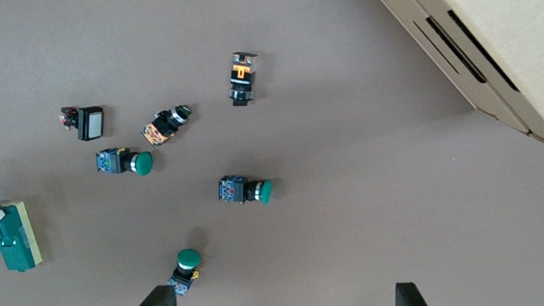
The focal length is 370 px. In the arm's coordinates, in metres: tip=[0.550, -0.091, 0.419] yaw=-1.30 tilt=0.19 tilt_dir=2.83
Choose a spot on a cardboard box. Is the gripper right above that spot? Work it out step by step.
Cardboard box: at (508, 5)
Spot straight below the gripper: (329, 118)
Offset right in the image ≈ 0.146 m
Offset up in the image ≈ 0.132 m
Image right, in the arm's axes = (cos(yaw), sin(yaw)) = (cos(-1.30), sin(-1.30)) = (0.267, -0.964)
Image up, in the arm's axes = (-sin(yaw), cos(yaw)) = (0.964, 0.267)
Move = offset right × image right + offset up × image up = 0.146 × (0.267, -0.964) + 0.132 × (0.964, 0.267) = (0.166, -0.105) m
New position = tip + move = (0.550, -0.091) + (0.166, -0.105) = (0.716, -0.196) m
Length of the move = √(0.166² + (-0.105)²) = 0.196 m
Lined up (within 0.02 m)? 0.196 ≥ 0.02, so no
